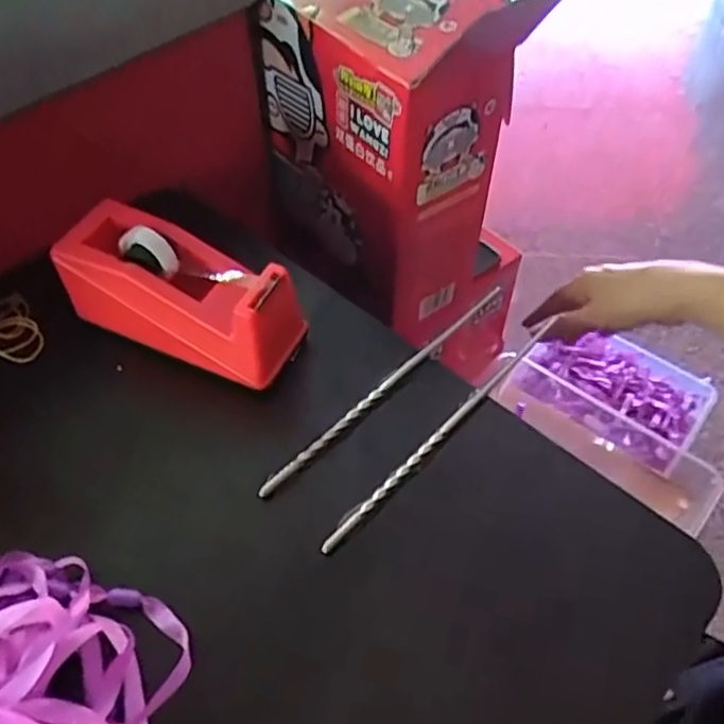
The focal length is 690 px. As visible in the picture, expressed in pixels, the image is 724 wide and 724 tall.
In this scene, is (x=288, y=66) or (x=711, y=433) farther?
(x=711, y=433)

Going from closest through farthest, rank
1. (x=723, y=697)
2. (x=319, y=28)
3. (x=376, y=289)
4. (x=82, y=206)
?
(x=723, y=697), (x=319, y=28), (x=376, y=289), (x=82, y=206)

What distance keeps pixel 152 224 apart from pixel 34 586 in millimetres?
225

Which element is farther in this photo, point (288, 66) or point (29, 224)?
point (29, 224)

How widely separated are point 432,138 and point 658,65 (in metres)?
2.257

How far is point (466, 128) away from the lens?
1.721ft

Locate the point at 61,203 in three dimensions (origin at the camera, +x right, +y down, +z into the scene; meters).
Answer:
(-0.342, -0.181, 0.784)

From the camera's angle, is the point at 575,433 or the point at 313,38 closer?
the point at 313,38

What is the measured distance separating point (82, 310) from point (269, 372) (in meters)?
0.142

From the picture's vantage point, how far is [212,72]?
0.646m

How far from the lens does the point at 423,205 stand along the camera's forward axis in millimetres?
545

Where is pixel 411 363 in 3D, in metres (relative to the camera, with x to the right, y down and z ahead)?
(0.031, 0.001, 0.438)

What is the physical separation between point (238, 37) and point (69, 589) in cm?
47.7

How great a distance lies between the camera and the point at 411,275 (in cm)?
64.0

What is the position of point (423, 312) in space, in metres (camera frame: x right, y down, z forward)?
(0.060, -0.048, 0.675)

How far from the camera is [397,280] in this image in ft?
2.107

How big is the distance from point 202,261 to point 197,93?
0.306m

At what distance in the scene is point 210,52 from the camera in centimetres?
63.2

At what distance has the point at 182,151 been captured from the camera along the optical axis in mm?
723

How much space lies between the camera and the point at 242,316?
15.76 inches

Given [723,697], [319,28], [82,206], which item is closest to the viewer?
[723,697]

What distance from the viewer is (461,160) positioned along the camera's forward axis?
0.550 m

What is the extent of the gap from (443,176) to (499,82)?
9.7 cm
